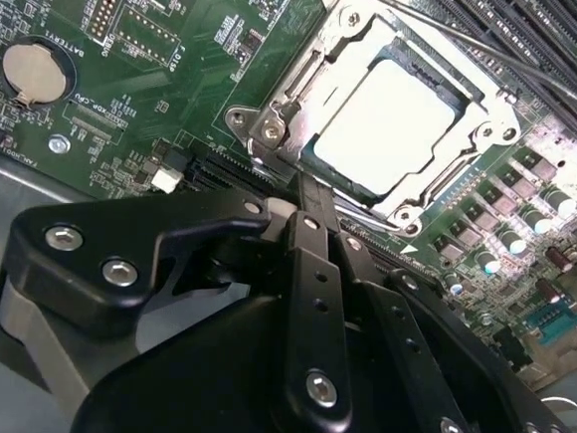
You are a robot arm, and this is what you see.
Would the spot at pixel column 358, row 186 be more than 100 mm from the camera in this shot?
yes
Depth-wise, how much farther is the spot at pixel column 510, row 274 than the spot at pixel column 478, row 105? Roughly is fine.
60 mm
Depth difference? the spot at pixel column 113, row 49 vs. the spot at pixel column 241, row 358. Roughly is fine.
64 mm
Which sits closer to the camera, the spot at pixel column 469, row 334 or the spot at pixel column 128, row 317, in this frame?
the spot at pixel column 128, row 317
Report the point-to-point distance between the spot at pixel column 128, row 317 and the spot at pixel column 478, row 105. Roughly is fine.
140 mm
